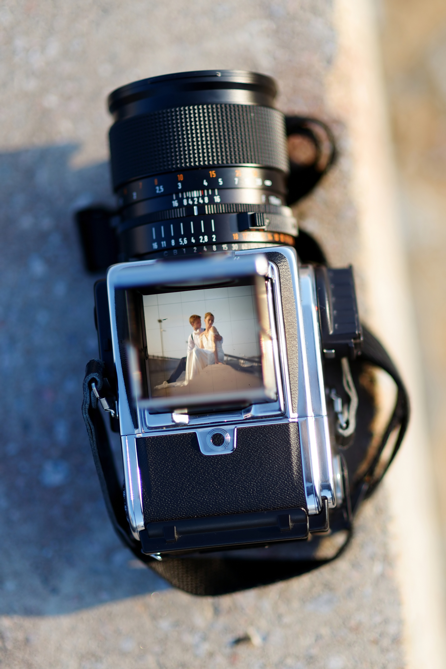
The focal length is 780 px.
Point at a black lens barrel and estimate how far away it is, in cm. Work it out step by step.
Position in the image: (198, 160)
Opposite edges: (117, 228), (275, 93)
Size in the image = sqrt((275 - 117)^2 + (228 - 93)^2) = 208 px
True size ≈ 9.9 cm
Depth = focal length * true size / size in the image = 780 * 9.9 / 208 = 37.1 cm
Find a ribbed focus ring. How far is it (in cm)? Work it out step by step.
Position in the image: (198, 140)
Opposite edges: (111, 148), (285, 132)
Size in the image = sqrt((285 - 111)^2 + (148 - 132)^2) = 175 px
True size ≈ 8.3 cm
Depth = focal length * true size / size in the image = 780 * 8.3 / 175 = 37.0 cm
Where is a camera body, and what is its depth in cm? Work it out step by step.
Position in the image: (240, 425)
Opposite edges: (221, 546), (235, 251)
Size in the image = sqrt((235 - 221)^2 + (546 - 251)^2) = 295 px
True size ≈ 12.9 cm
Depth = focal length * true size / size in the image = 780 * 12.9 / 295 = 34.1 cm
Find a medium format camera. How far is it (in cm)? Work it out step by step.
Position in the image: (215, 328)
Opposite edges: (192, 74), (235, 552)
Size in the image = sqrt((235 - 192)^2 + (552 - 74)^2) = 480 px
True size ≈ 21.2 cm
Depth = focal length * true size / size in the image = 780 * 21.2 / 480 = 34.5 cm
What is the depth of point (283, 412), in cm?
34.0
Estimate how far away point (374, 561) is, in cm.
43.5
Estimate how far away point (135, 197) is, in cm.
37.9
